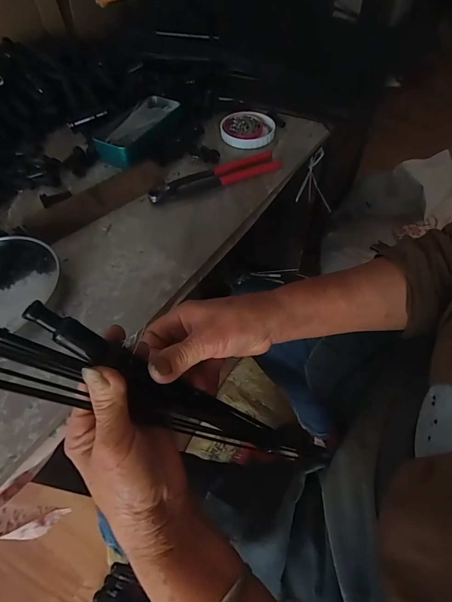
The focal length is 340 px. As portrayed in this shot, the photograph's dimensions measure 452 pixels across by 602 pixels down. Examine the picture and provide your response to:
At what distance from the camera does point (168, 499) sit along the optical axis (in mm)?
239

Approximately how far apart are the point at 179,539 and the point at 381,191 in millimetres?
1077

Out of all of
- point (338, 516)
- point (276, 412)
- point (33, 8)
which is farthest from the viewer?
point (276, 412)

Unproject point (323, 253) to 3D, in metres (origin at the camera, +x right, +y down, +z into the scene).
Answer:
(0.337, -0.167, 1.118)

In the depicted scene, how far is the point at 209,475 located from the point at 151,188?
389mm

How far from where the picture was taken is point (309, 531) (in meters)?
0.382

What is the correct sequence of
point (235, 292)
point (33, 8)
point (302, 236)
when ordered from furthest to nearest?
point (235, 292) → point (302, 236) → point (33, 8)

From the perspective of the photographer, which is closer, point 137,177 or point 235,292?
point 137,177

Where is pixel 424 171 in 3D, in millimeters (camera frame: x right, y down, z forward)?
(491, -324, 779)

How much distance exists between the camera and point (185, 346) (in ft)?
0.890

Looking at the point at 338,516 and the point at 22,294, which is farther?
the point at 22,294

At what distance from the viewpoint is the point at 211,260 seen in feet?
1.373

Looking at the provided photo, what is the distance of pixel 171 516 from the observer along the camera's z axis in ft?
0.769

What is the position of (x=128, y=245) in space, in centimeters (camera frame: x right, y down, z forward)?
(-11.8, -7.0, 42.1)

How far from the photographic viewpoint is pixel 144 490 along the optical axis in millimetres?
227

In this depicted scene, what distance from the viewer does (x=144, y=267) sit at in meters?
0.402

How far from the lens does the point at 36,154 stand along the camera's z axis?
54.6cm

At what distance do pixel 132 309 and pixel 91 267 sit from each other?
3.35 inches

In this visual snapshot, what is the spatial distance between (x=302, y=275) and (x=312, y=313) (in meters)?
1.014

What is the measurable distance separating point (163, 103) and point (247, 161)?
20.3 cm

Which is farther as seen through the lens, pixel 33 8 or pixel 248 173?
pixel 33 8

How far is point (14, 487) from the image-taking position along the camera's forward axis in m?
0.321

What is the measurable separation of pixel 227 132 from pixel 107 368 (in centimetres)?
45.0
